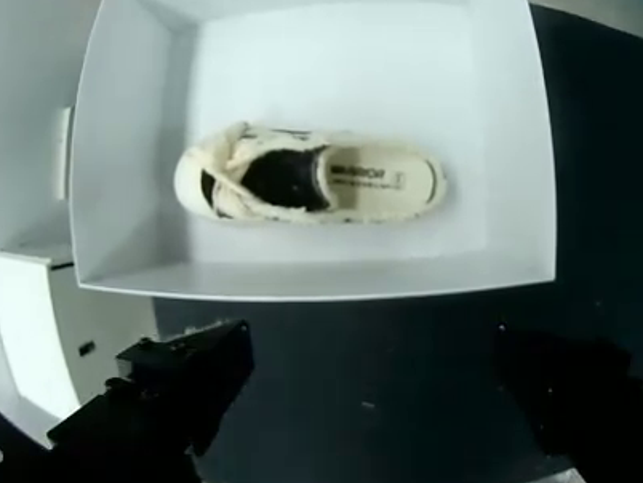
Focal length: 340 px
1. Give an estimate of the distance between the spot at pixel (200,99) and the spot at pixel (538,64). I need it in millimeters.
around 344 mm
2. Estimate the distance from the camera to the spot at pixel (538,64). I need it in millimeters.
around 174 mm
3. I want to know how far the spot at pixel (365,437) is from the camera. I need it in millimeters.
around 370 mm
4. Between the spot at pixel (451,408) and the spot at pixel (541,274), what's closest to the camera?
the spot at pixel (541,274)
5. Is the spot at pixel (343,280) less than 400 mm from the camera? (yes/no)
yes
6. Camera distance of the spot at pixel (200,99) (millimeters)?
around 351 mm
